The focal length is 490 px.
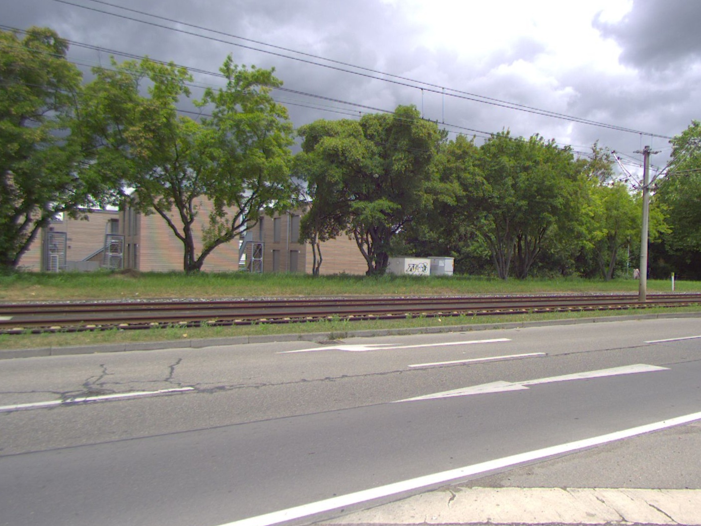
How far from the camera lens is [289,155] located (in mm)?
22430

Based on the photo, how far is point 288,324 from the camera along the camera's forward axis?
33.8 feet

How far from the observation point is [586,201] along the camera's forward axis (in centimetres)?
3452

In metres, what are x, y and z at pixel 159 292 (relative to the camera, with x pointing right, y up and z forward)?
(-6.28, -0.96, 16.68)

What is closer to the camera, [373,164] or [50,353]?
[50,353]

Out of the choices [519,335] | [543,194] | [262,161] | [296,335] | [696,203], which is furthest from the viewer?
[696,203]

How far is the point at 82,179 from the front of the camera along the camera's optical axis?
17.8 metres

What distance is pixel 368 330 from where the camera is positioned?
10254 millimetres

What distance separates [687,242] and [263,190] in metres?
44.0

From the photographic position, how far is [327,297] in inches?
720

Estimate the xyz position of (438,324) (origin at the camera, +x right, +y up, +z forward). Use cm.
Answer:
(203, -134, 1109)

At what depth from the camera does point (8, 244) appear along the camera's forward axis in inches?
679

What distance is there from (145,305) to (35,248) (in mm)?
22132

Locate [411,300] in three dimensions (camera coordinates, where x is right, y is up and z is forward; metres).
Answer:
(2.30, -1.35, 18.20)

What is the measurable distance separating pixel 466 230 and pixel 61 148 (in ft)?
125

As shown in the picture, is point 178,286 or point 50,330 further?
point 178,286

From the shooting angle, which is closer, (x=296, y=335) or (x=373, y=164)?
(x=296, y=335)

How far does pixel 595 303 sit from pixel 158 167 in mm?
17143

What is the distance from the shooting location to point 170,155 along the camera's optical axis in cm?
1980

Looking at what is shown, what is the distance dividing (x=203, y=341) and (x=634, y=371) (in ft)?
22.7

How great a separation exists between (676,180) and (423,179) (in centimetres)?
3637

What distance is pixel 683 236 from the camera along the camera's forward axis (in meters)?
46.9

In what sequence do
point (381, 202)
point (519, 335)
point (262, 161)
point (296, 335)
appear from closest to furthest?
point (296, 335), point (519, 335), point (262, 161), point (381, 202)
